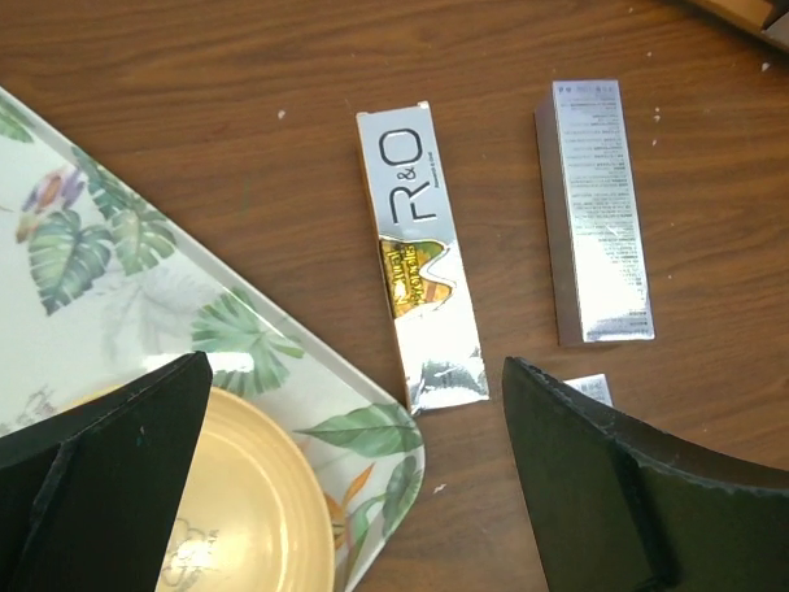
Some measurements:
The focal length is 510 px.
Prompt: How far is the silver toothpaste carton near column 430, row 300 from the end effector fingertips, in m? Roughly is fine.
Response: 0.15

